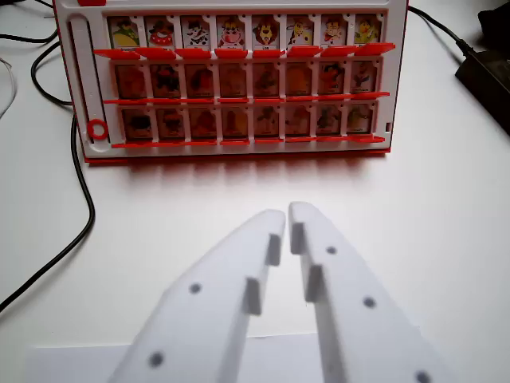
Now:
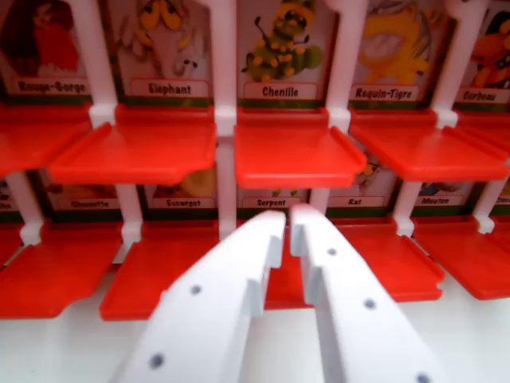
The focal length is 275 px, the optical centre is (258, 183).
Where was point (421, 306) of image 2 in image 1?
[328, 173]
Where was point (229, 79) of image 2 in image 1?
[251, 88]
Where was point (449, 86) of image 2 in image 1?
[314, 87]
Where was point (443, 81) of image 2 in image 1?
[312, 86]
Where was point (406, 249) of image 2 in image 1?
[311, 140]
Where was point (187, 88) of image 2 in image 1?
[239, 92]
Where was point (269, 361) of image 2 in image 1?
[268, 187]
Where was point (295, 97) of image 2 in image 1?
[270, 93]
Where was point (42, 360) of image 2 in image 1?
[186, 188]
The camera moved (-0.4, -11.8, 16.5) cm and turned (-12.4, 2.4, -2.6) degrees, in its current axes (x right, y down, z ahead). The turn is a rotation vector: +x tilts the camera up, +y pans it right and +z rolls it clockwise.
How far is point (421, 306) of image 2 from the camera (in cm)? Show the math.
Same point in image 1: (328, 173)
Lens distortion: small
Without the rotation = (328, 173) rotated by (12.4, -2.4, 2.6) degrees = (320, 115)
Parallax in y = 115 - 306 = -191 px
Pixels from centre = 115 - 183 = -68 px
Depth = (focal length * move down - pixels from centre * move ahead) / parallax = (275 * (-11.8) - (-68) * 16.5) / (-191) = (-3245 - (-1122)) / (-191) = -2123 / (-191) = 11.1 cm
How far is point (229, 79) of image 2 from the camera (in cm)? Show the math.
Same point in image 1: (251, 88)
Lens distortion: small
Without the rotation = (251, 88) rotated by (12.4, -2.4, 2.6) degrees = (244, 14)
Parallax in y = 14 - 79 = -65 px
Pixels from centre = 14 - 183 = -169 px
Depth = (focal length * move down - pixels from centre * move ahead) / parallax = (275 * (-11.8) - (-169) * 16.5) / (-65) = (-3245 - (-2788.5)) / (-65) = -456.5 / (-65) = 7.0 cm
